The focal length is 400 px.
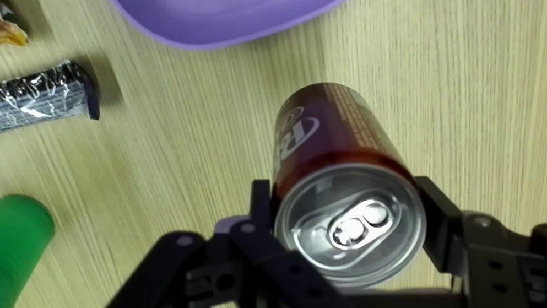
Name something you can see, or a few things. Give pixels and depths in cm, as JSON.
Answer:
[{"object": "black-wrapped bar", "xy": [10, 104], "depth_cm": 29.9}, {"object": "purple plate", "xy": [236, 12], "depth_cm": 29.0}, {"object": "dark red soda can", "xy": [321, 125], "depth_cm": 16.9}]

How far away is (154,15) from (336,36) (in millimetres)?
129

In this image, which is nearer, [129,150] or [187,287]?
[187,287]

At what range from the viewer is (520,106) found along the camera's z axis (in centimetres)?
32.1

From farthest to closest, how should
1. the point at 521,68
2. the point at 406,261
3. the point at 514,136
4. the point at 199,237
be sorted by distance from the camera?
the point at 514,136, the point at 521,68, the point at 406,261, the point at 199,237

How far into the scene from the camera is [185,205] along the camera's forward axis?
0.361 metres

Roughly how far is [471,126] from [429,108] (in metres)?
0.040

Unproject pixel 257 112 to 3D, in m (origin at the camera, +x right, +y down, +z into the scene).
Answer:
(-0.013, -0.033, 0.322)

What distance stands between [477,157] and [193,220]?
9.94 inches

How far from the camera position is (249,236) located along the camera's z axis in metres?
0.120

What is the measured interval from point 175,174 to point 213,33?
0.416 ft

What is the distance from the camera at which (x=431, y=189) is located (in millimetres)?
153

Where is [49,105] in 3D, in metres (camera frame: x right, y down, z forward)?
(-0.167, -0.036, 0.300)

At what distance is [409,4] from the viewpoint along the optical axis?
0.944 ft

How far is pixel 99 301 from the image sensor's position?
1.358 feet

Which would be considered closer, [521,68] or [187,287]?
[187,287]

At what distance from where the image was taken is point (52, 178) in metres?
0.350

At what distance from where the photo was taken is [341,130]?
6.41 inches
